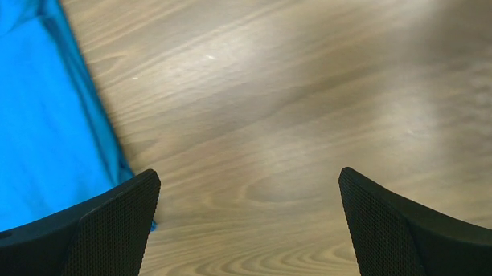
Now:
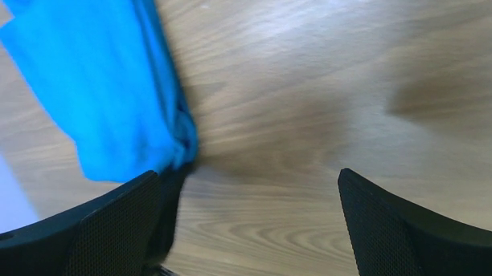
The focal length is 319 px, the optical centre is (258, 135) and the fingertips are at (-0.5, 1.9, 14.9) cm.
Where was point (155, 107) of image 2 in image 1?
[98, 166]
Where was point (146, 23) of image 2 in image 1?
[83, 91]
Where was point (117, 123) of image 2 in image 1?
[56, 189]
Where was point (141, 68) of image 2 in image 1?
[79, 131]
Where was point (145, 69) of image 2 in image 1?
[83, 131]
